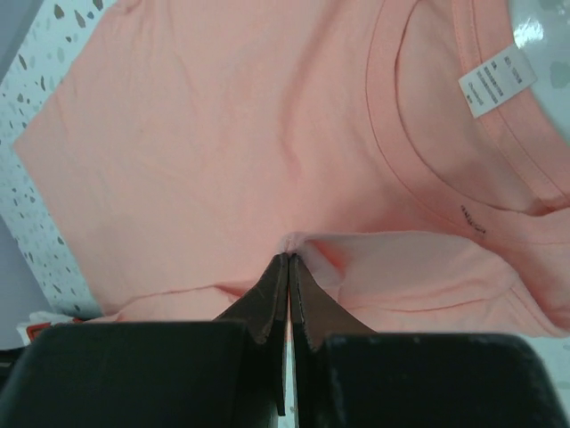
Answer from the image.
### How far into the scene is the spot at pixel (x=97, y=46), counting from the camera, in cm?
37.3 centimeters.

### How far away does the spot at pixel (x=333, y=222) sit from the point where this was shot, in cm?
29.2 centimeters.

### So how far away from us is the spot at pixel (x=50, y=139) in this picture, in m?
0.495 meters.

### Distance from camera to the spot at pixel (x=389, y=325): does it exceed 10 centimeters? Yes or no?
Yes.

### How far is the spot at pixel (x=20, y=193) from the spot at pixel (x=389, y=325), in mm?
667 millimeters.

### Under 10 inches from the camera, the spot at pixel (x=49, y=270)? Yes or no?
No.

